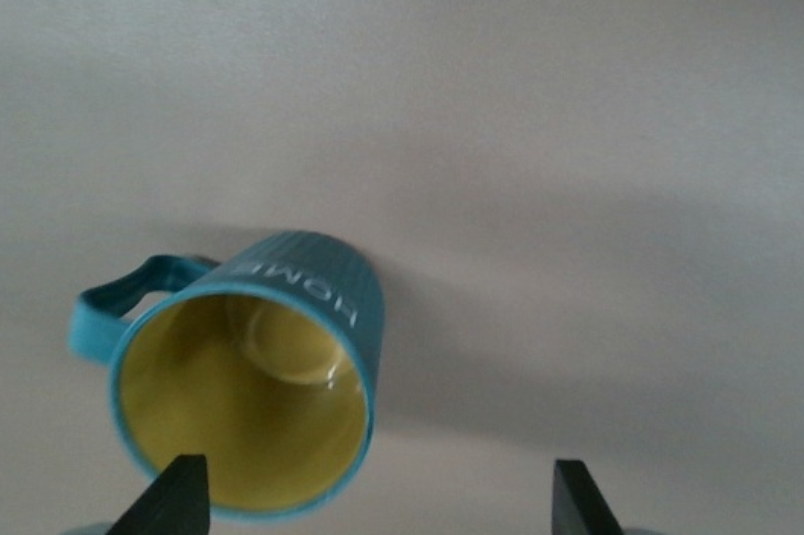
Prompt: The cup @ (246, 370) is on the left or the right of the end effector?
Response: Left

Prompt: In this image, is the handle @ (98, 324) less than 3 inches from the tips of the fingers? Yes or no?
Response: No

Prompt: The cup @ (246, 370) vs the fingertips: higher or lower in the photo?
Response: Higher

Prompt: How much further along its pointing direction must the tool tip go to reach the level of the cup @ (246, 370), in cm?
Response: Roughly 9.7 centimetres

